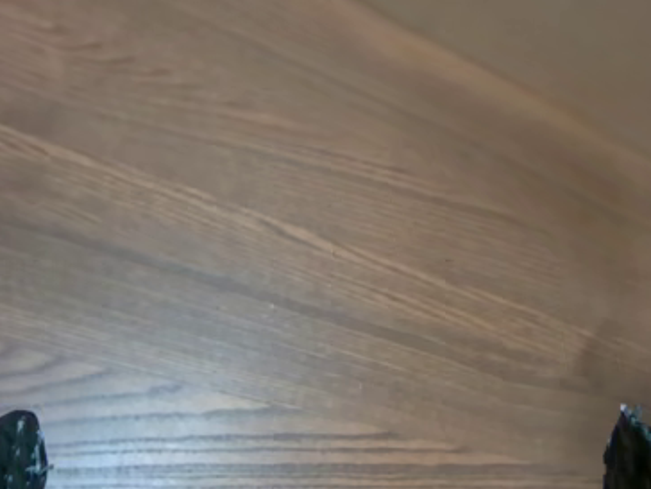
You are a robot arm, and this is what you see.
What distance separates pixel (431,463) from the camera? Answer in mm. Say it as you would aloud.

four hundred seventy-eight millimetres

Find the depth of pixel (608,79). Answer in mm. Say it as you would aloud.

eight hundred twenty-three millimetres

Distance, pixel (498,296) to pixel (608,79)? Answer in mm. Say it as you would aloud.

four hundred twenty-six millimetres

